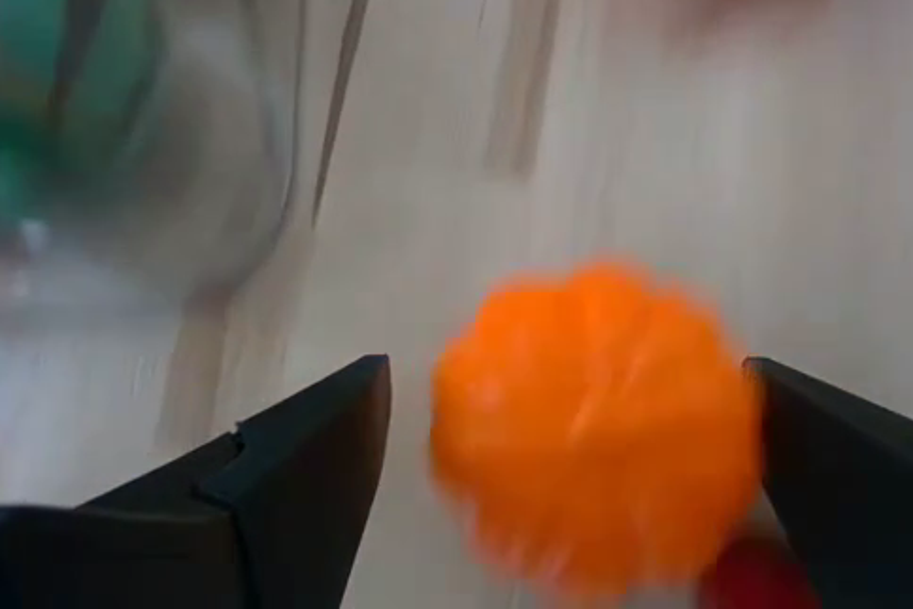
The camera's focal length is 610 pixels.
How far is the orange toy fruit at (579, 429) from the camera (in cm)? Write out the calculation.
Real size ≈ 4.7 cm
Opposite edges: (432, 429), (759, 429)
Size in the image = 759 - 432 = 327 px
Depth = focal length × real size / size in the image = 610 × 4.7 / 327 = 8.8 cm
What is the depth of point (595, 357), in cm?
8.5
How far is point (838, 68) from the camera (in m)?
0.13
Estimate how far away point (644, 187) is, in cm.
12.7
